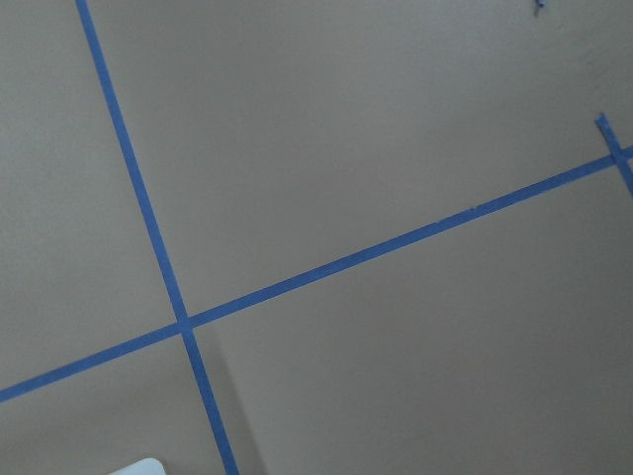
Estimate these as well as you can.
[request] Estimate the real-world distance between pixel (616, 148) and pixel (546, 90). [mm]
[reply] About 77 mm apart.
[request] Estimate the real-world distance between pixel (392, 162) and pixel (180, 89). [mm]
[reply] About 202 mm apart.
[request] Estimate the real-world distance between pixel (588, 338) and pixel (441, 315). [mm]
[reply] About 119 mm apart.
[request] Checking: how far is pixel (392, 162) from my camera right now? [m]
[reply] The depth is 0.399 m.
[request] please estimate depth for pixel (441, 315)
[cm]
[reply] It's 37.8 cm away.
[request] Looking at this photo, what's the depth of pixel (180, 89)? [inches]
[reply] Close to 16.4 in.
